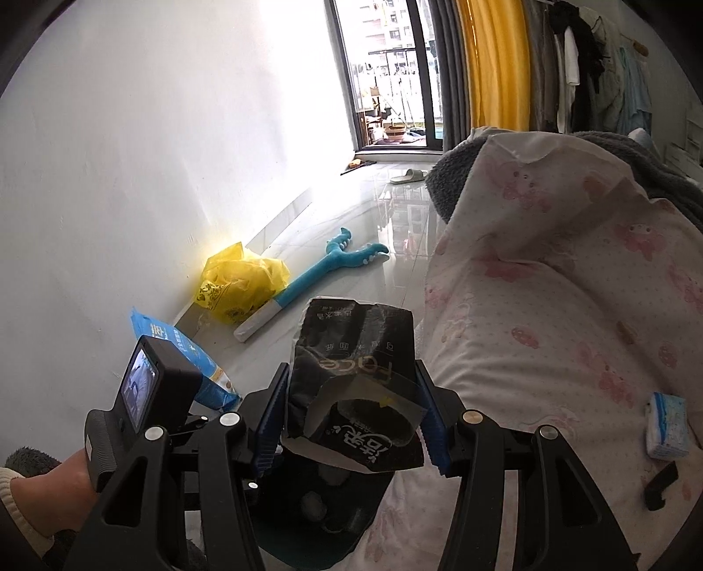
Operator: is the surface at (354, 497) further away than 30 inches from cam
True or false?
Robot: False
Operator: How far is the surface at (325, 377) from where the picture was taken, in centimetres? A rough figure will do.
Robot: Approximately 10 centimetres
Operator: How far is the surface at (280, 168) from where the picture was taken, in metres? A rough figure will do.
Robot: Approximately 1.23 metres
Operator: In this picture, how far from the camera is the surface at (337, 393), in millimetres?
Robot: Approximately 96 millimetres
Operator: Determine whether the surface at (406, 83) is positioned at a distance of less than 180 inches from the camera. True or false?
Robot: True
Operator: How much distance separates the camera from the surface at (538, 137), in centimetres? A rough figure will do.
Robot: Approximately 18 centimetres
